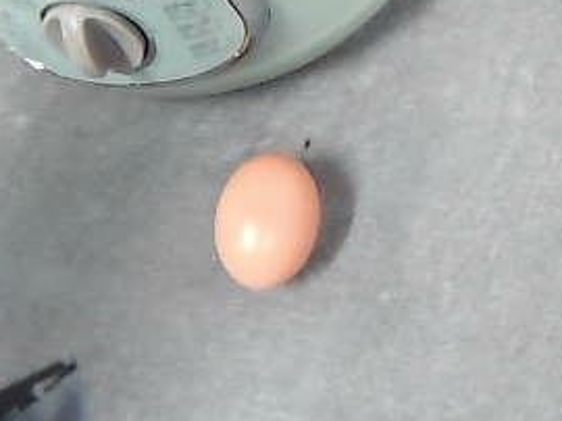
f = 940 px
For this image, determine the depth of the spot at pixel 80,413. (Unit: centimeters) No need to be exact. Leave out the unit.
12

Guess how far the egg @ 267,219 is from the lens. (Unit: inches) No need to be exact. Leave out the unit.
15

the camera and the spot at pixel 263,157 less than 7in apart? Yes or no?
no

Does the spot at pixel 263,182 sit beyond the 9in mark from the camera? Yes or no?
yes

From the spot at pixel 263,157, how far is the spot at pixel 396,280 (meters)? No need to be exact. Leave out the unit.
0.08

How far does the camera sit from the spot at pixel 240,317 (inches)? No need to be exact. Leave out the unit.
16

